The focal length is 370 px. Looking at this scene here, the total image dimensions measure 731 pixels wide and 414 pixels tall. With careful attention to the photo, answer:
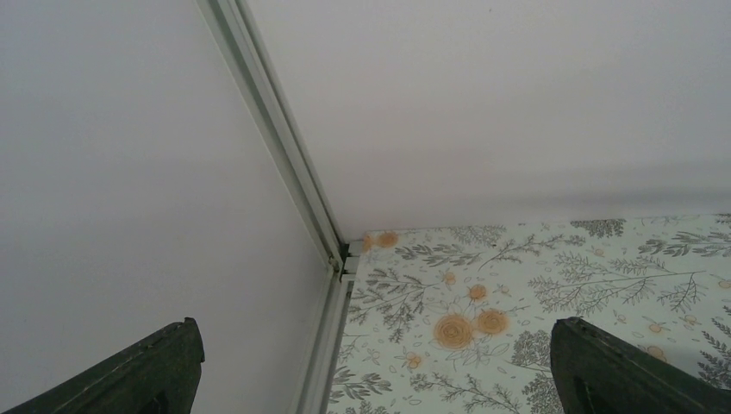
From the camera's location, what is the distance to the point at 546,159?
404 millimetres

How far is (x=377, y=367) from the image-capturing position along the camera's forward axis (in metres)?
0.380

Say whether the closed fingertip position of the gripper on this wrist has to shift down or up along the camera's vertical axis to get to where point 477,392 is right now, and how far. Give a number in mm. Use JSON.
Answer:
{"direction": "down", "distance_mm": 137}

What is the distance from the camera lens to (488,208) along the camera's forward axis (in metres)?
0.465

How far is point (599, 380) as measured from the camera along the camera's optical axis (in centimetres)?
7.4

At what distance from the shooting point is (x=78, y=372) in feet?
0.656

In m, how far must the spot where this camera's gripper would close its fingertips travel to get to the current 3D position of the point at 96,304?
0.198

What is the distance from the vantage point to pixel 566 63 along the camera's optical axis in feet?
1.089

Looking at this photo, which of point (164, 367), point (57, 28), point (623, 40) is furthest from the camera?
point (623, 40)

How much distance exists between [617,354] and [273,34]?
368 millimetres

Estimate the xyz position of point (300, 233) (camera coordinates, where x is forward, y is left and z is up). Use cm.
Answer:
(46.1, 8.2, -3.4)

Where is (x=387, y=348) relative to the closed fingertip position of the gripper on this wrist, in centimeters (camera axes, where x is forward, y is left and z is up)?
(29.7, -2.0, -11.6)

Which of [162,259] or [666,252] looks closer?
[162,259]

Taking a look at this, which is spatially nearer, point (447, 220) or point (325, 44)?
point (325, 44)

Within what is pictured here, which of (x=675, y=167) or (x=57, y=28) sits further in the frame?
(x=675, y=167)

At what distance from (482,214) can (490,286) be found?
0.322 ft

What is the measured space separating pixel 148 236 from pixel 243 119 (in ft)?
0.518

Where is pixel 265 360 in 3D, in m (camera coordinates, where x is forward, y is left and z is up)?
(0.367, 0.101, -0.152)

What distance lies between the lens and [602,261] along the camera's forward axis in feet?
1.335

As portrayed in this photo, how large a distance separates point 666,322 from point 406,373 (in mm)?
250

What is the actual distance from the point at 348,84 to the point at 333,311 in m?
0.272

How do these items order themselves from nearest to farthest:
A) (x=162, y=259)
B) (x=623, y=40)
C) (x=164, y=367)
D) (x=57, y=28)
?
(x=164, y=367) → (x=57, y=28) → (x=162, y=259) → (x=623, y=40)

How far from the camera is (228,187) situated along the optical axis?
33.9 cm

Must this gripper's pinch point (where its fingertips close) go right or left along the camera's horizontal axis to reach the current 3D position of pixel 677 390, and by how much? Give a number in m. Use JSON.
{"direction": "right", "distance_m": 0.046}

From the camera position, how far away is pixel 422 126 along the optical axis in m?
0.398

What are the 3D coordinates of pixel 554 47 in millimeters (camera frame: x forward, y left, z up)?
(324, -165, 138)

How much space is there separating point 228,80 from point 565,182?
1.224ft
